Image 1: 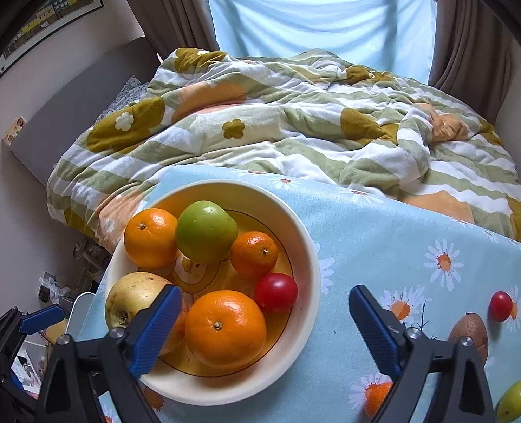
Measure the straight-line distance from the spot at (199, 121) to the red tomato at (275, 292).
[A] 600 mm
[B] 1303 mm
[A] 600 mm
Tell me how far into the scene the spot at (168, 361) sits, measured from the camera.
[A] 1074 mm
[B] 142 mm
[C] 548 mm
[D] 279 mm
[B] 142 mm
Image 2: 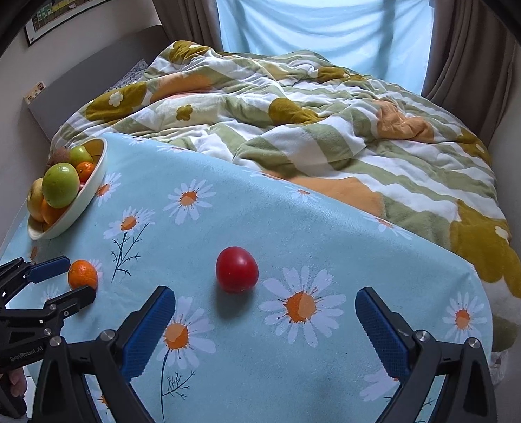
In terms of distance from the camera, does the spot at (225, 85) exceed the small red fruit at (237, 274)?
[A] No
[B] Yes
[B] Yes
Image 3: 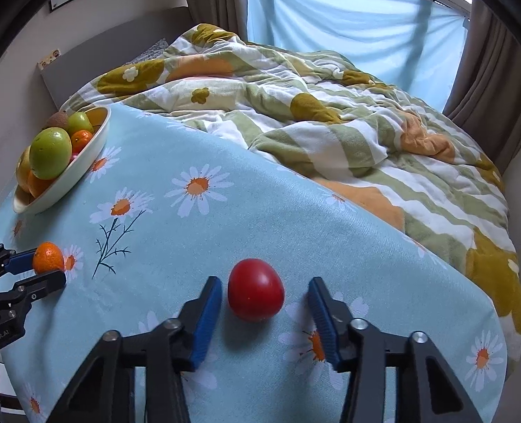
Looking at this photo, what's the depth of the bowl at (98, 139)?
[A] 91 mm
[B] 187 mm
[B] 187 mm
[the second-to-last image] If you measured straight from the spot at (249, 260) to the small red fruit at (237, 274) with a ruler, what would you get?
13 mm.
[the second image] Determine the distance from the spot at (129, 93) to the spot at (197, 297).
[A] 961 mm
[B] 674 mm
[A] 961 mm
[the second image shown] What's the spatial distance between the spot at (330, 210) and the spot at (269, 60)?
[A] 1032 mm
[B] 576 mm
[A] 1032 mm
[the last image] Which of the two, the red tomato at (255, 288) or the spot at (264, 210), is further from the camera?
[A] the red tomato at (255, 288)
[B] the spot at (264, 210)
[B] the spot at (264, 210)
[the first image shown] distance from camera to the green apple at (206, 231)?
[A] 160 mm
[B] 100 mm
[A] 160 mm
